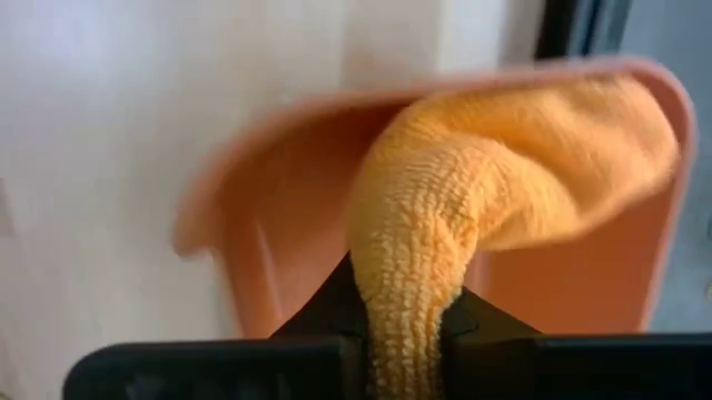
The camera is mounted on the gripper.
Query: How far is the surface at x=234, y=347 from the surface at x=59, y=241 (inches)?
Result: Straight line: 5.5 inches.
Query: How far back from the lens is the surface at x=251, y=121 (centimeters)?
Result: Maybe 14.3 centimeters.
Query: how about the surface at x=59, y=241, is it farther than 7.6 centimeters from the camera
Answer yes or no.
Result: yes
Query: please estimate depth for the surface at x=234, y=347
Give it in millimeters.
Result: Maybe 34 millimeters.
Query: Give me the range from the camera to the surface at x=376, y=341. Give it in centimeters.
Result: Looks like 6.4 centimeters.
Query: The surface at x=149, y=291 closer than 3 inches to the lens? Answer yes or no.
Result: no
